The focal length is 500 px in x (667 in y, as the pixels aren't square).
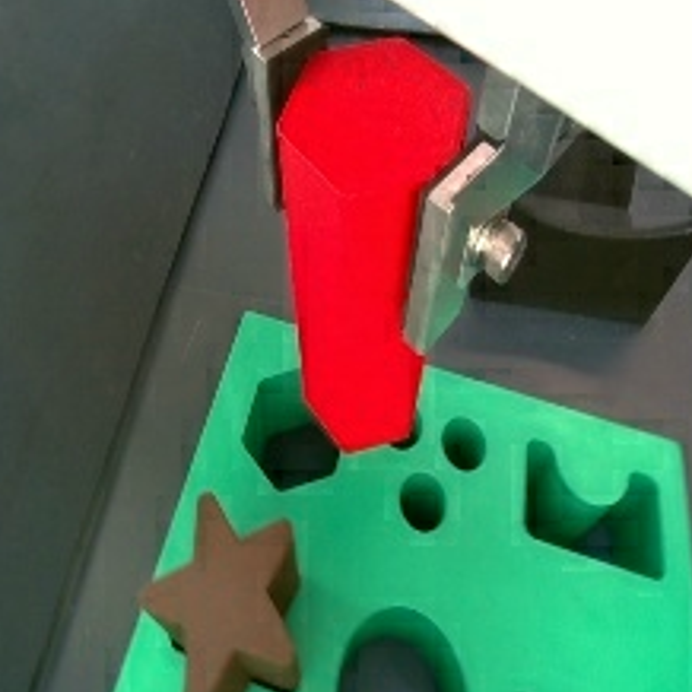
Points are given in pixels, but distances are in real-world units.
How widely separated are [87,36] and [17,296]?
5.86 inches

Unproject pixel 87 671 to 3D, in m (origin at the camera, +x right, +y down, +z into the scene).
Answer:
(-0.129, 0.122, 0.240)

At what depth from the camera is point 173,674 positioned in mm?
197

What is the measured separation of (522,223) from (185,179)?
0.775ft

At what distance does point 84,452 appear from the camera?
10.63 inches

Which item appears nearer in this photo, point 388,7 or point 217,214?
point 217,214

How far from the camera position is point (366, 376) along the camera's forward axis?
0.160 m

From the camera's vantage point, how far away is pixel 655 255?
11.90 inches

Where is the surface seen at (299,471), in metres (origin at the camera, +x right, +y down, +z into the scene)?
(-0.026, 0.054, 0.284)

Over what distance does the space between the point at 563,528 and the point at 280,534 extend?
0.526ft

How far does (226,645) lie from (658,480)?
207 mm

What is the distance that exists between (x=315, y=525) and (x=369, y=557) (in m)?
0.026

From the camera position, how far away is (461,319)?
1.117ft

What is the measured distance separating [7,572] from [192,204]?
0.706 ft

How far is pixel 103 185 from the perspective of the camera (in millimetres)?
309

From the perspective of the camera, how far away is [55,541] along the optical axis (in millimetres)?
251

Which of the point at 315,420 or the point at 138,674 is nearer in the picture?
the point at 138,674

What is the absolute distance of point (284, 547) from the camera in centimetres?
17.1

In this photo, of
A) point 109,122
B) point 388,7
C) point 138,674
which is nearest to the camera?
point 138,674

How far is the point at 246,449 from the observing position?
249 mm

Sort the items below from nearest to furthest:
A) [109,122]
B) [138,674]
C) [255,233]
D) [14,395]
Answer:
[138,674], [14,395], [109,122], [255,233]

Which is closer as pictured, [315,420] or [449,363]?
[315,420]

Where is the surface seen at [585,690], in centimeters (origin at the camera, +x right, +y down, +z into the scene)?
(9.6, 10.4, 20.2)
